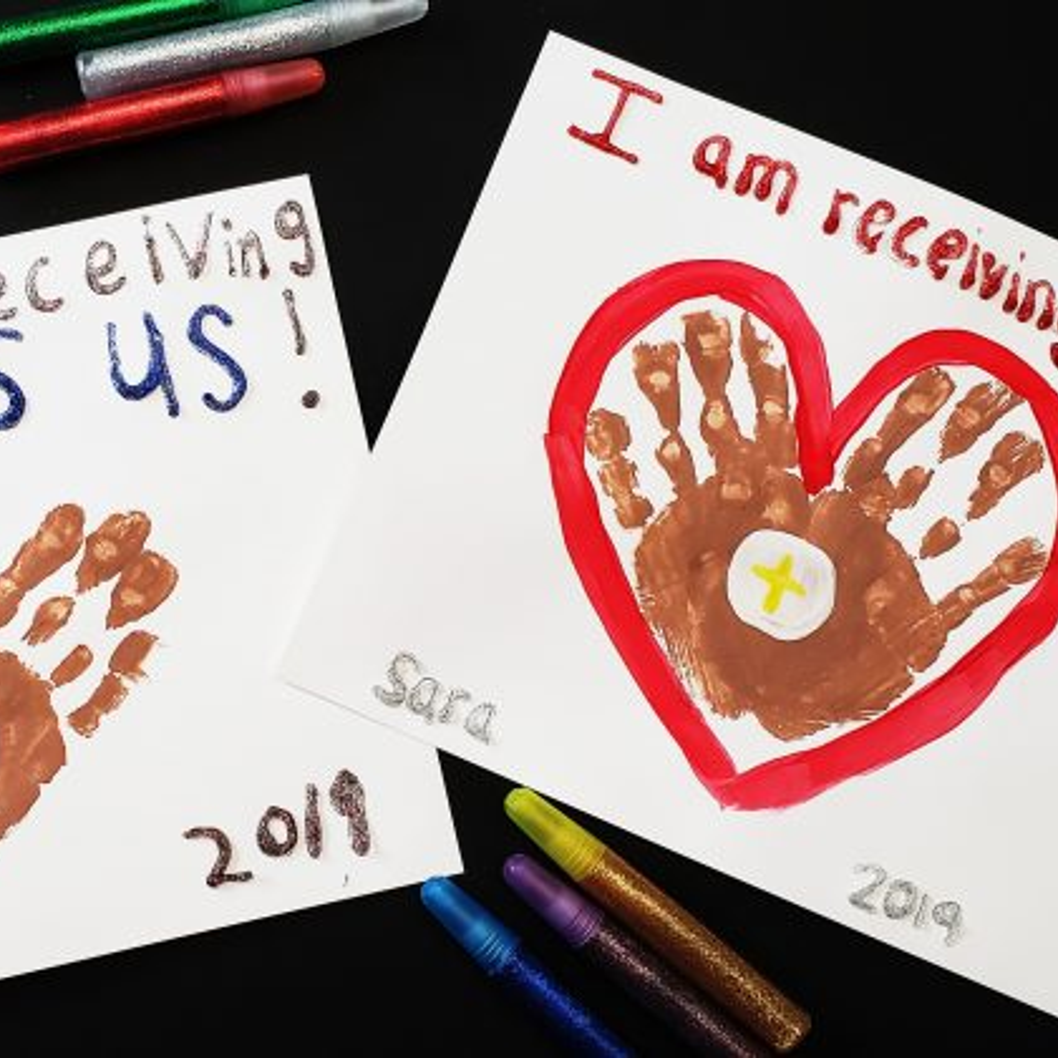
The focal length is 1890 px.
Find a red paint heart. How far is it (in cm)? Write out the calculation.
Pixel: (814, 474)
Opposite edges: (593, 318), (986, 696)
Size in pixels = √((986 - 593)² + (696 - 318)²) = 545 px
Actual size ≈ 16.8 cm
Depth = focal length · actual size / size in pixels = 1890 · 16.8 / 545 = 58.3 cm
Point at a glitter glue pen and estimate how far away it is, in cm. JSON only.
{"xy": [142, 114], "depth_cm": 56.2}
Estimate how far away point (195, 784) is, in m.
0.569
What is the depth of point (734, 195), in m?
0.585
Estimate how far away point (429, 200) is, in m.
0.580
